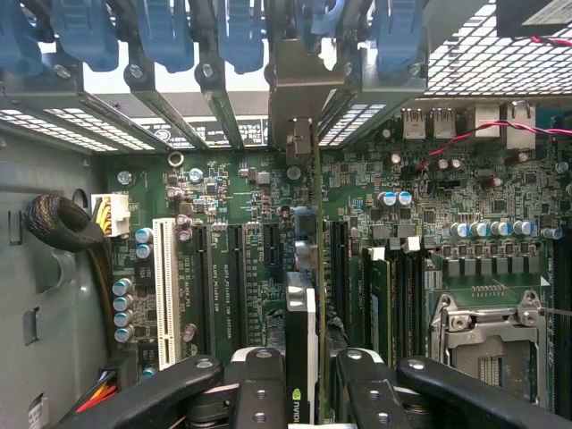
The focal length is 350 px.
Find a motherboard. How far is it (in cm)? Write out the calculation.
Pixel: (438, 248)
Edge pixels: (113, 239), (552, 273)
Size in the image = sqrt((552 - 113)^2 + (273 - 239)^2) = 440 px
Actual size: about 27.4 cm
Distance = focal length * actual size / size in the image = 350 * 27.4 / 440 = 21.8 cm
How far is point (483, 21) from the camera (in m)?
0.104
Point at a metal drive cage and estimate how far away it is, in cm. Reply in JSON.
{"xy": [113, 76], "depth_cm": 10.0}
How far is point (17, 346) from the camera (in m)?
0.141
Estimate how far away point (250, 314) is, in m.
0.214
